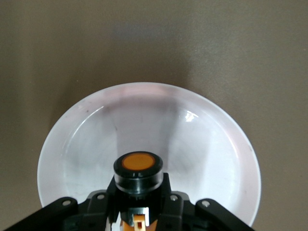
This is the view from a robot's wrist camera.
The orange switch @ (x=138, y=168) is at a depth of 14 centimetres.
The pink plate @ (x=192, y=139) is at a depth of 16 centimetres.
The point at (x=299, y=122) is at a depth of 15 centimetres.
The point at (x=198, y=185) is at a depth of 17 centimetres.
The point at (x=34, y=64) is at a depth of 15 centimetres.
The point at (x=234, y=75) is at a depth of 15 centimetres.
